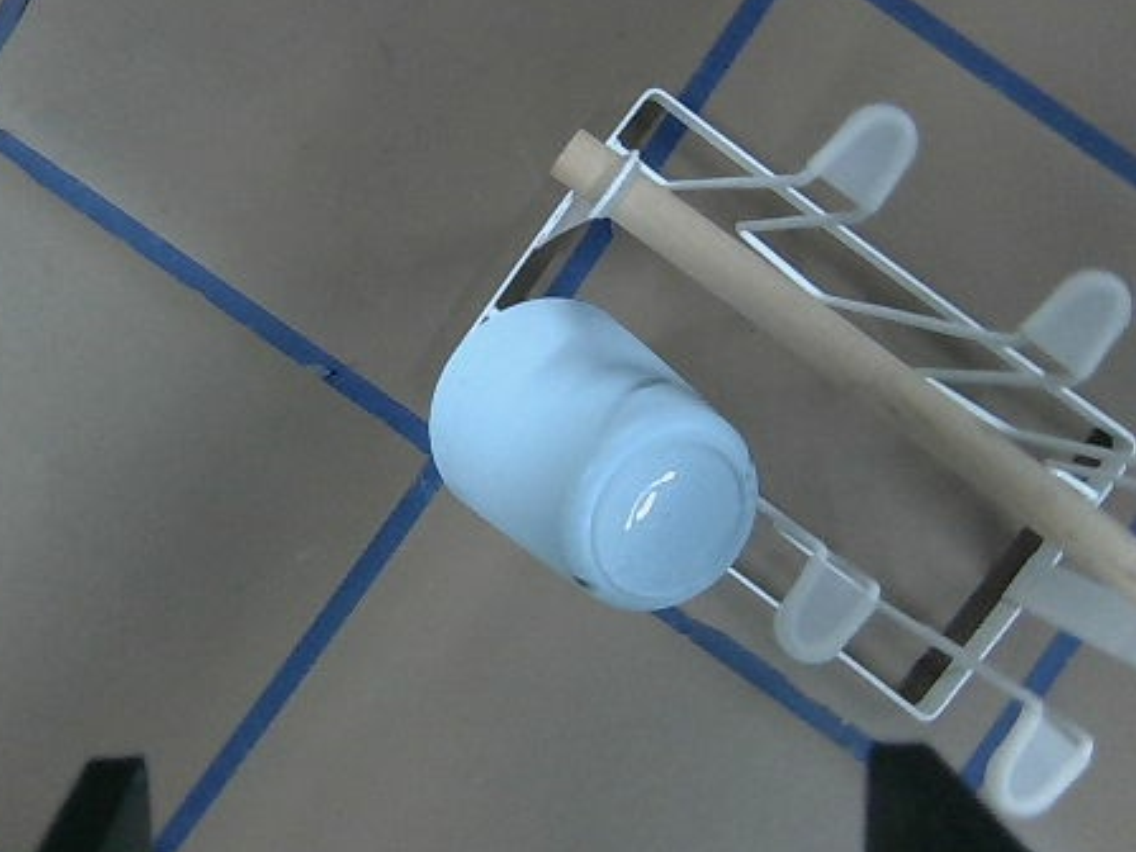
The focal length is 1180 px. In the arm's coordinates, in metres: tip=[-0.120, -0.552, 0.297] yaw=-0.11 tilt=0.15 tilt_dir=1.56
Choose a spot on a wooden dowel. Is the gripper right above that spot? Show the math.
Wooden dowel: pixel (647, 211)
Going straight down, the gripper lands at: (459, 526)
Gap right in the image ≈ 0.043 m
Gap up in the image ≈ 0.094 m
Image right, in the arm's axes = (cos(yaw), sin(yaw)) = (cos(-0.11), sin(-0.11)) = (0.994, -0.110)
Image up, in the arm's axes = (-sin(yaw), cos(yaw)) = (0.110, 0.994)
Move = gap right · image right + gap up · image up = 0.043 · (0.994, -0.110) + 0.094 · (0.110, 0.994) = (0.053, 0.089) m
New position = tip + move = (-0.120, -0.552) + (0.053, 0.089) = (-0.067, -0.463) m
Length of the move = √(0.053² + 0.089²) = 0.104 m
Lined up (within 0.02 m)? 0.104 ≥ 0.02, so no
